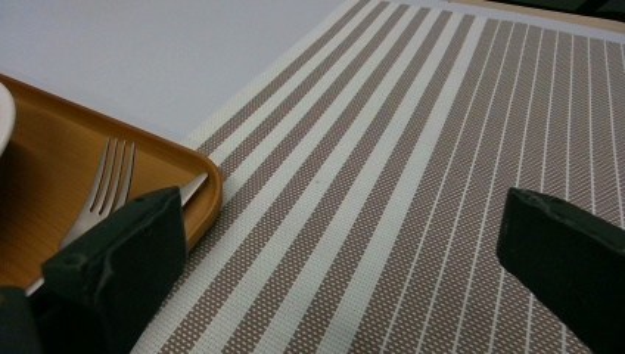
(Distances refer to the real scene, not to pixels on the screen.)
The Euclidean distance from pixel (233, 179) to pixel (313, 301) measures 3.4 inches.
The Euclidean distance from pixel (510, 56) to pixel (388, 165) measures 7.0 inches.
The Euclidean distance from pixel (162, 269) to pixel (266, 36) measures 11.3 inches.
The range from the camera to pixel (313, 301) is 5.5 inches.
